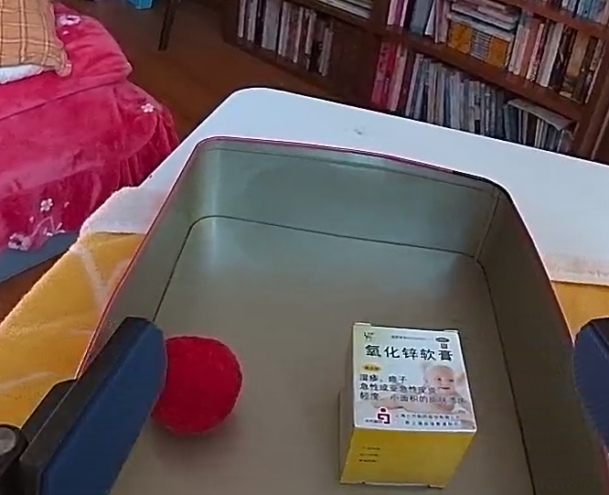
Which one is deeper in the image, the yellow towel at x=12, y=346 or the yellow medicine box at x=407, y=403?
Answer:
yellow towel
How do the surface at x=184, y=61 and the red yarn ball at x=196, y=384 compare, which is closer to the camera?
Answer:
red yarn ball at x=196, y=384
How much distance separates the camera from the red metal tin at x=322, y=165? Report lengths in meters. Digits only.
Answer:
0.32
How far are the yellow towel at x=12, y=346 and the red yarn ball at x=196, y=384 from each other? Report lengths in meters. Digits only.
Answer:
0.10
